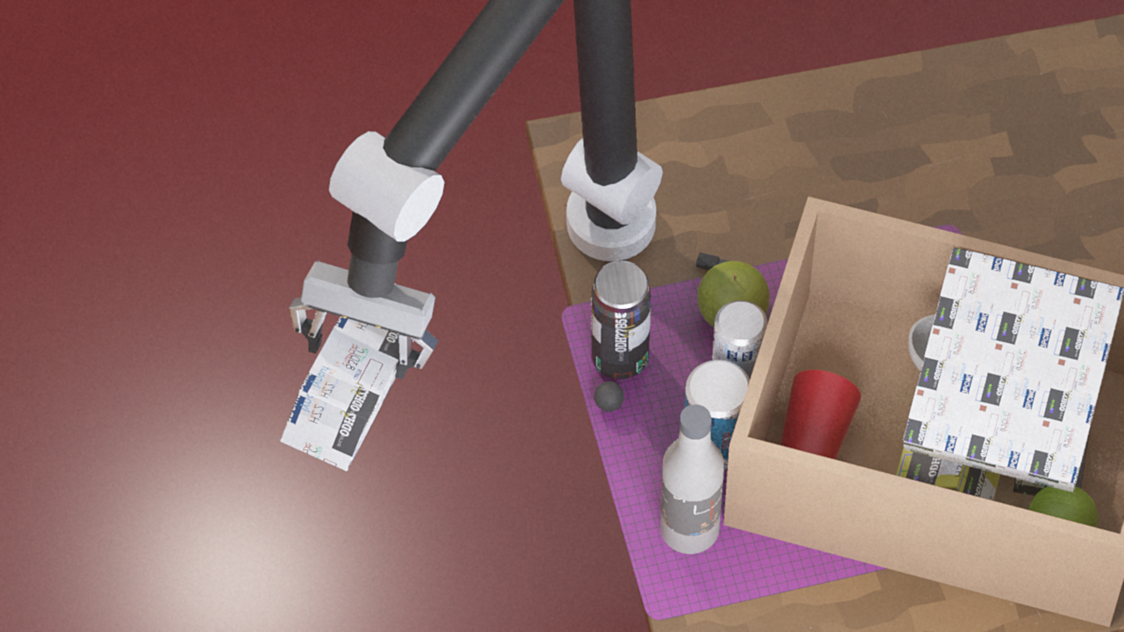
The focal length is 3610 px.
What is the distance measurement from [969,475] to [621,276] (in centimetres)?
40.2

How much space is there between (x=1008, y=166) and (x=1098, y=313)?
0.394 m

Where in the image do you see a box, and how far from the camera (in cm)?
[343,392], 338.8 cm

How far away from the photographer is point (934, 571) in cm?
361.7

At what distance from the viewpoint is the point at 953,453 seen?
3520 millimetres

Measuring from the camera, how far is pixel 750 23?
4.834 m

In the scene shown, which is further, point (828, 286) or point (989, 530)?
point (828, 286)

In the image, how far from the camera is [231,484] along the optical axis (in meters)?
4.484

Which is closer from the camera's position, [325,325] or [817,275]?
[817,275]

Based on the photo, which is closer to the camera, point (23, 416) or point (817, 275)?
point (817, 275)

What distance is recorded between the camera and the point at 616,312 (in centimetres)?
363.5

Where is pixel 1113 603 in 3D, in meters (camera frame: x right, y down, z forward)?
(0.544, 0.284, 3.562)

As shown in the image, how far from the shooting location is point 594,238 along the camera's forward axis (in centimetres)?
380.1

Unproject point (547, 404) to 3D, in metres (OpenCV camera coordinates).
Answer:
(-0.018, 0.111, 4.540)

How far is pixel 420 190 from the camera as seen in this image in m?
3.311

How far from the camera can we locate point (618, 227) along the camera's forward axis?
380.4cm

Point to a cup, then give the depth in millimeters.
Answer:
(819, 412), 3651 millimeters

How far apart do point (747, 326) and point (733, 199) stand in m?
0.272

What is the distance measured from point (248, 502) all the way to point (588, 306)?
2.714 ft
